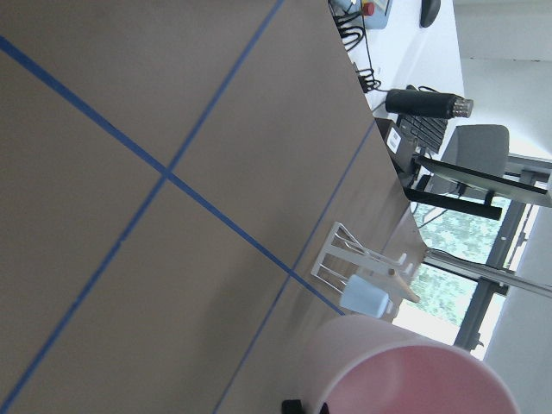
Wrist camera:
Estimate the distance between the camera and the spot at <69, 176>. Approx. 41.8 cm
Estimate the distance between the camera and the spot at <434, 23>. Approx. 130.5 cm
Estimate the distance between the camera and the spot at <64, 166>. Approx. 41.1 cm
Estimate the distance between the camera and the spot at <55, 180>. Approx. 40.8 cm
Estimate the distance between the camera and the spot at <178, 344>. Approx. 61.5 cm
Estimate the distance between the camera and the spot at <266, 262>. Approx. 73.3 cm
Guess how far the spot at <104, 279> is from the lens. Approx. 48.2 cm
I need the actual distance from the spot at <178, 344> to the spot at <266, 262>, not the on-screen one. Approx. 20.8 cm
